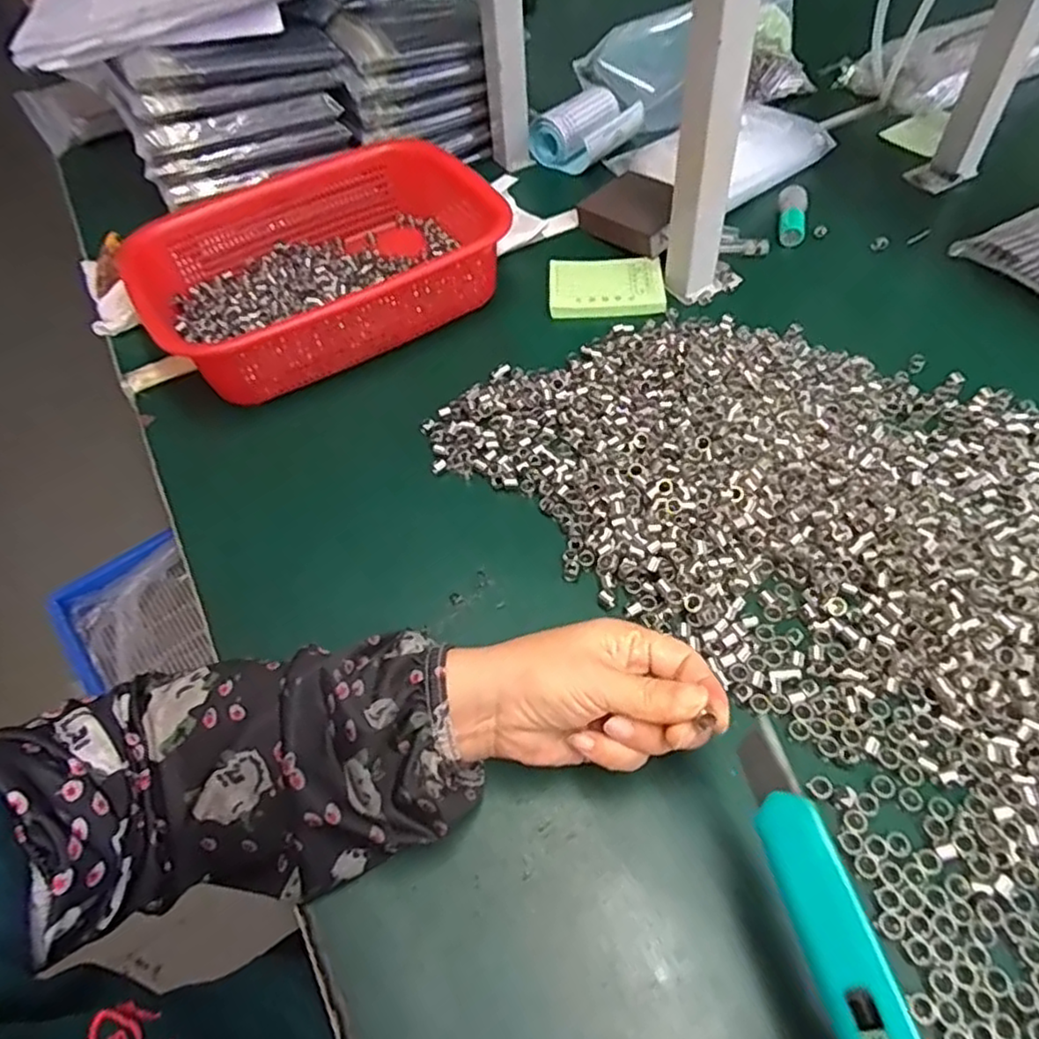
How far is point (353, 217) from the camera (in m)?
0.533
